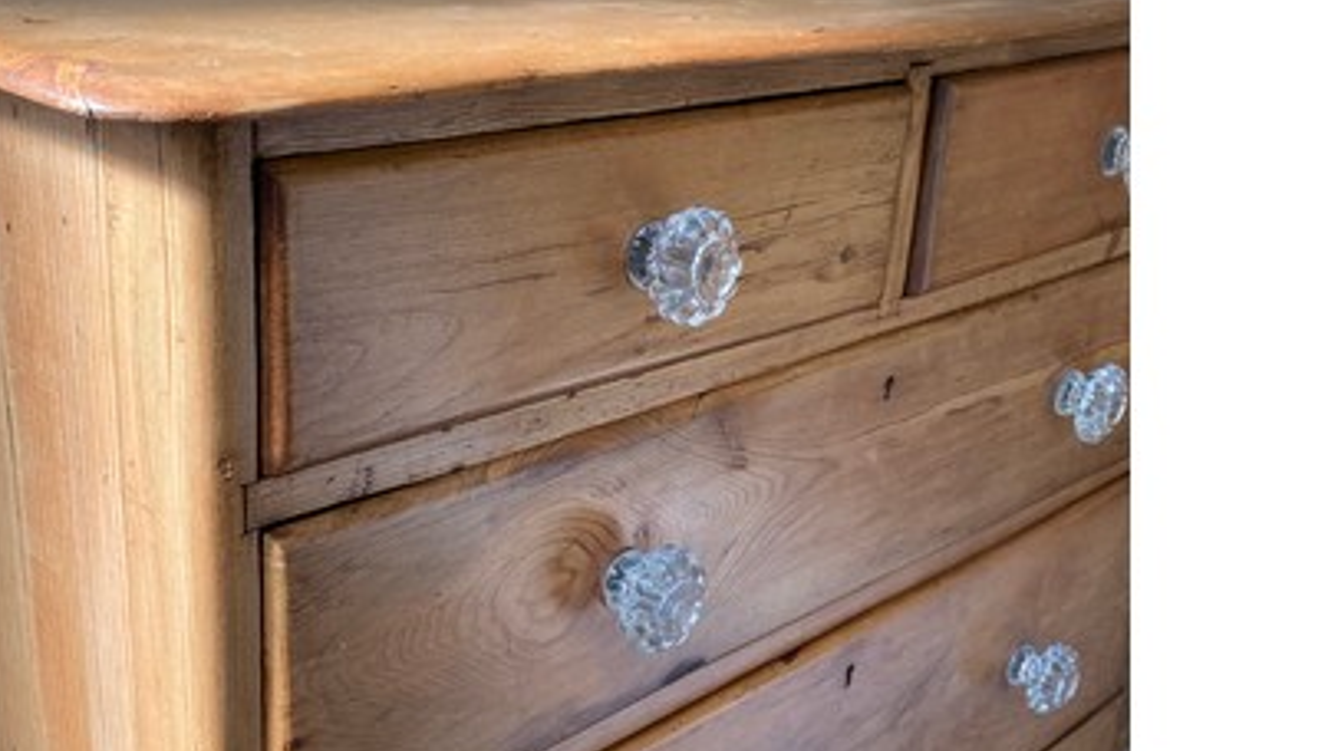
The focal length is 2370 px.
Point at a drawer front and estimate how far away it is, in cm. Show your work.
Pixel: (720, 482)
Edge pixels: (271, 726), (1122, 337)
Size in the image = √((1122 − 271)² + (726 − 337)²) = 936 px
Actual size ≈ 52.5 cm
Distance from the camera = focal length × actual size ÷ size in the image = 2370 × 52.5 ÷ 936 = 132.9 cm
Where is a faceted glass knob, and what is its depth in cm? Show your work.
Pixel: (687, 265)
Edge pixels: (687, 209), (687, 324)
Size in the image = 324 − 209 = 115 px
Actual size ≈ 6.2 cm
Distance from the camera = focal length × actual size ÷ size in the image = 2370 × 6.2 ÷ 115 = 127.8 cm
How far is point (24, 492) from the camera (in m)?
1.248
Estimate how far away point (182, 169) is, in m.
1.081
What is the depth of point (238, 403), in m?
1.125
